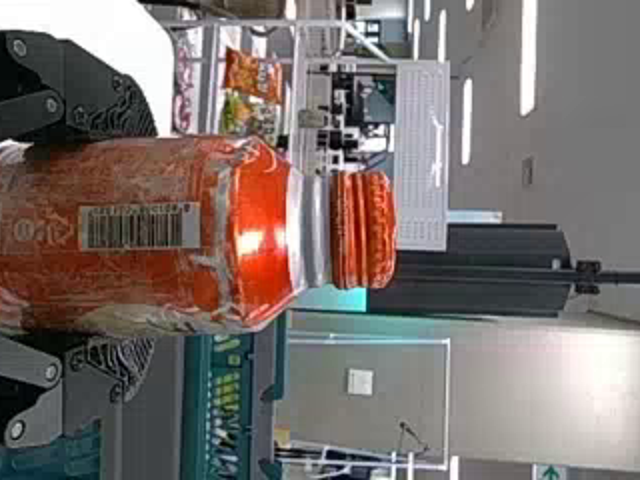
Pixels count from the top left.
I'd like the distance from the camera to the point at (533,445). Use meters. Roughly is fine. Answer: About 2.2 m
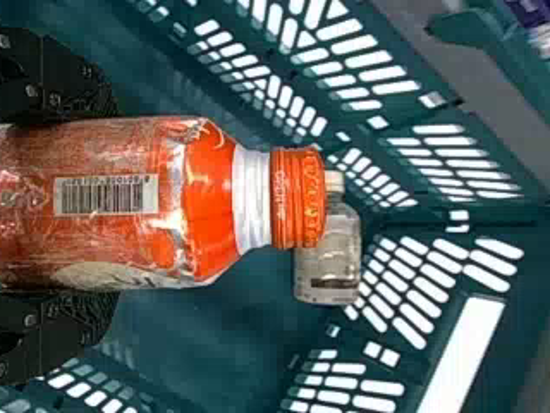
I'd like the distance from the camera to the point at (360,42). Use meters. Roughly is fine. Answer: About 0.2 m
